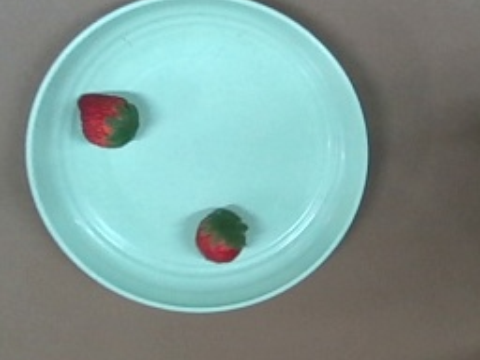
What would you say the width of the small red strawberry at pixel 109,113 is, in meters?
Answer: 0.031 m.
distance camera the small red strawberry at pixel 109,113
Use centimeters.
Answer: 40.8 cm.
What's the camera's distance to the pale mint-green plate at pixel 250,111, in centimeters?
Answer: 44.7 cm.
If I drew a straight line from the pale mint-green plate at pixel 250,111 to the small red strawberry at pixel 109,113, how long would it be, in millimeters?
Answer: 85 mm.
